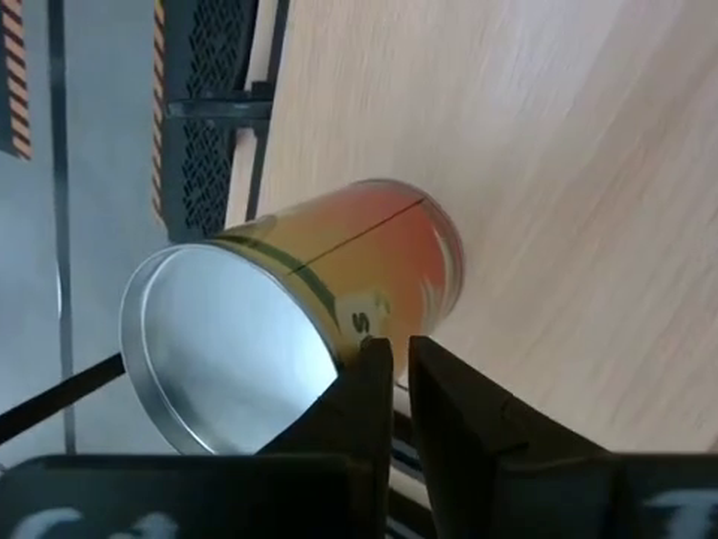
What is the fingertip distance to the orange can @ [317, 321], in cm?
The straight-line distance between the gripper tips and the orange can @ [317, 321] is 2.1 cm.

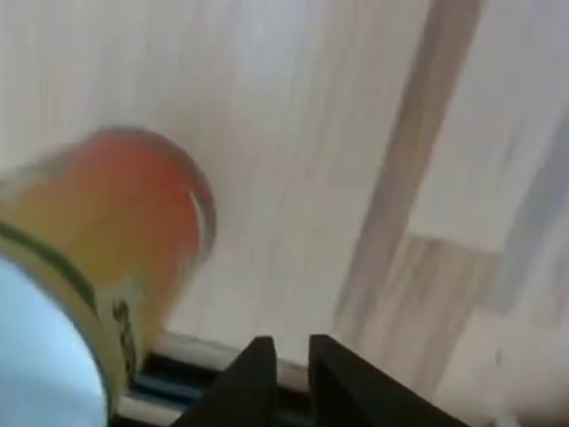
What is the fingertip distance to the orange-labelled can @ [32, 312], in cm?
The straight-line distance between the gripper tips and the orange-labelled can @ [32, 312] is 5.6 cm.

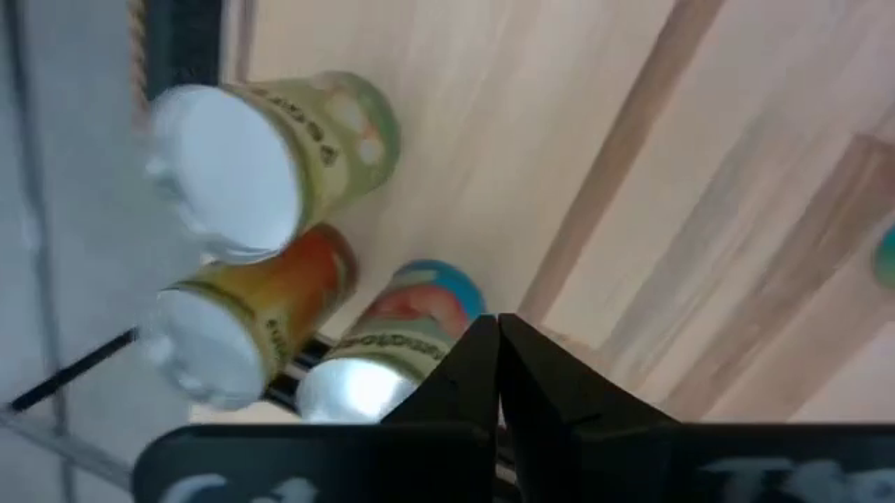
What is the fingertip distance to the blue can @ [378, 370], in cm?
The straight-line distance between the gripper tips and the blue can @ [378, 370] is 9.4 cm.

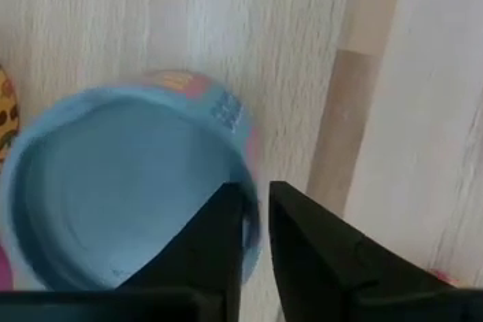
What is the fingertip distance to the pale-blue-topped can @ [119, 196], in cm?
The straight-line distance between the gripper tips and the pale-blue-topped can @ [119, 196] is 3.7 cm.

